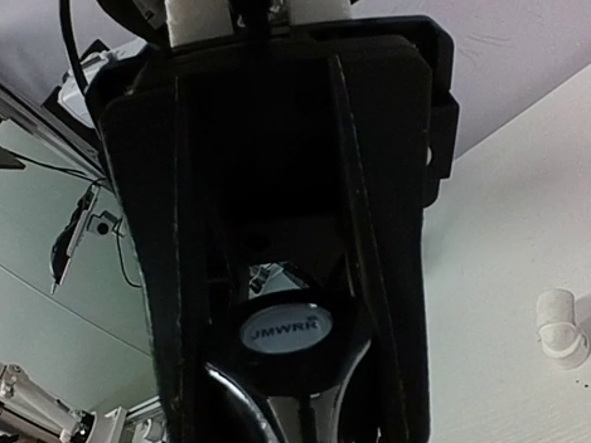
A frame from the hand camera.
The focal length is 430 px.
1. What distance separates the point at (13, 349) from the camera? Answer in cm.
The range from the camera to the point at (13, 349) is 197.4 cm.
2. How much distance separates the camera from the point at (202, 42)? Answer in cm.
From where the picture was taken, the point at (202, 42) is about 10.5 cm away.
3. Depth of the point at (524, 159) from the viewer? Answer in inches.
The distance from the camera to the point at (524, 159) is 19.2 in.
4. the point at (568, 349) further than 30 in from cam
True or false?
false
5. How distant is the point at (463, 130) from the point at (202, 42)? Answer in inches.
The 3D distance between the point at (202, 42) and the point at (463, 130) comes to 22.2 in.
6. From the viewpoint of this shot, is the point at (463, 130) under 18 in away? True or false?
false
